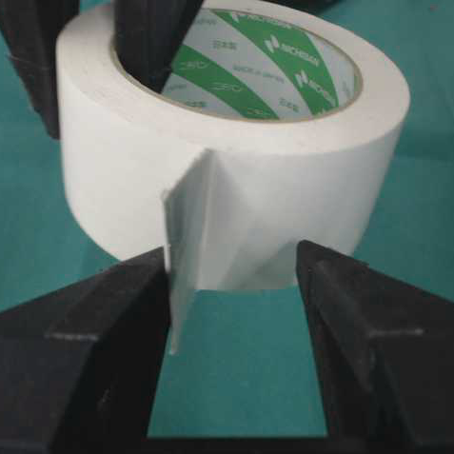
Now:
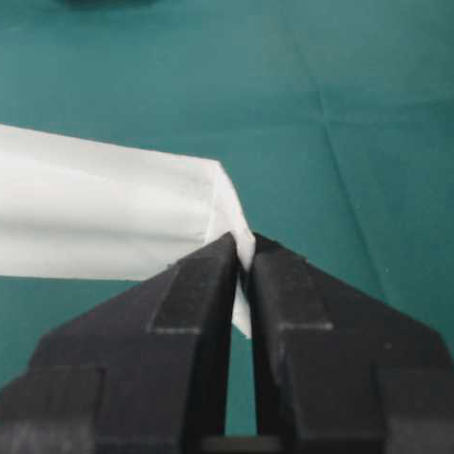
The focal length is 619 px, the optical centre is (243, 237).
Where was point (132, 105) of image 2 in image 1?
hidden
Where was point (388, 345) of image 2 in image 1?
on the gripper
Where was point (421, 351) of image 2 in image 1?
on the gripper
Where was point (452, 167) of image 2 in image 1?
out of view
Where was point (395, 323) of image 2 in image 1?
on the gripper
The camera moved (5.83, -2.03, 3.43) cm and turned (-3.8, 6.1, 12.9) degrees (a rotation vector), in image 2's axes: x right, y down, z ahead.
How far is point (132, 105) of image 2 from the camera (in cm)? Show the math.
Same point in image 1: hidden, so can't triangulate
Depth by eye ~ 40.0 cm
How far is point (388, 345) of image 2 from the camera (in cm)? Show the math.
Same point in image 1: it moves with the camera, so can't triangulate
Depth by eye ~ 9.0 cm
